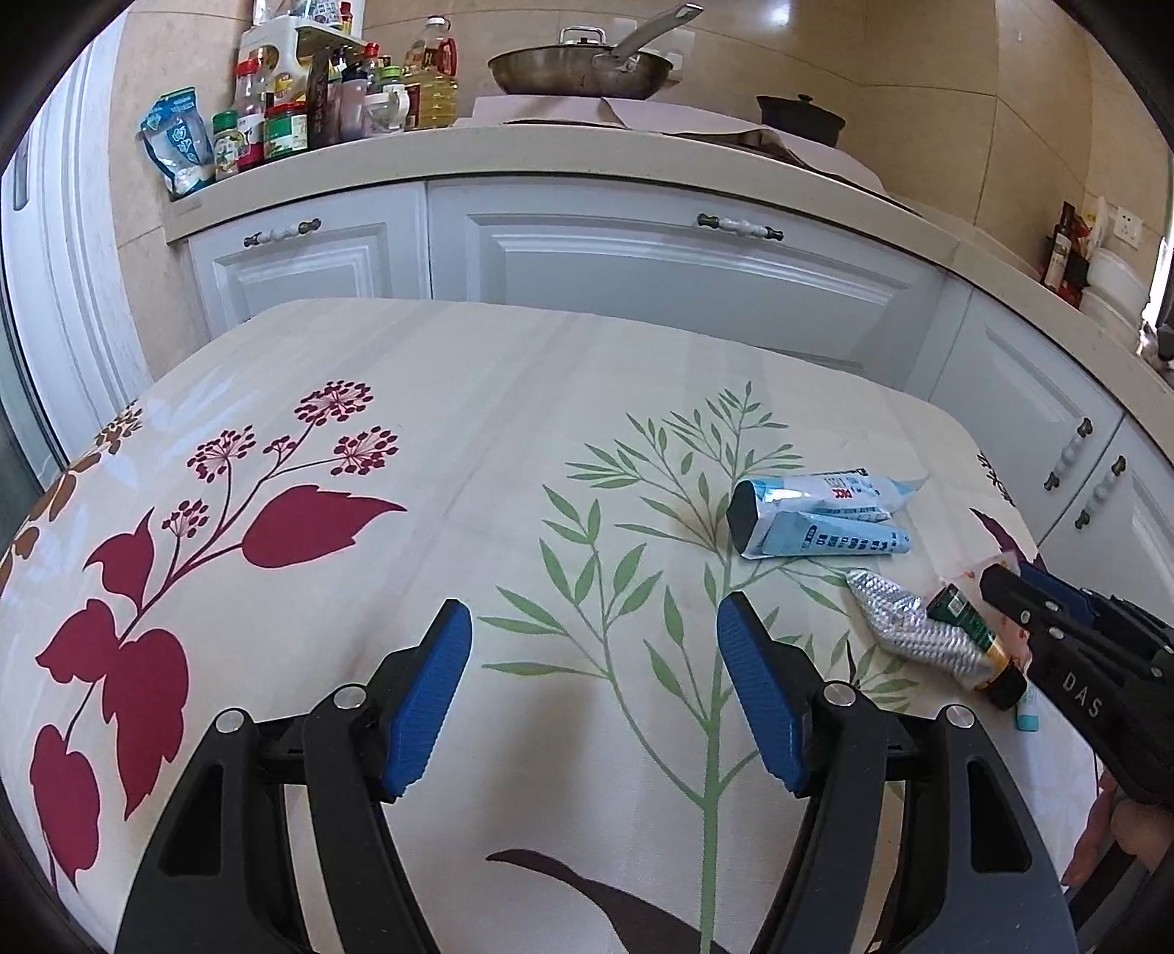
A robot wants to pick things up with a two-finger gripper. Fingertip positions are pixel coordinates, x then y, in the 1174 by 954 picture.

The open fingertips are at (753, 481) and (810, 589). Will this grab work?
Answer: Yes

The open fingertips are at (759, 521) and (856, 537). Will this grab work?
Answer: No

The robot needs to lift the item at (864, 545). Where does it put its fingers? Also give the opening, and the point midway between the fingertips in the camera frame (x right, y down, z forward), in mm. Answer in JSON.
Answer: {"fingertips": [[780, 474], [798, 589]], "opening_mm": 74, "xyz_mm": [91, 15, 194]}

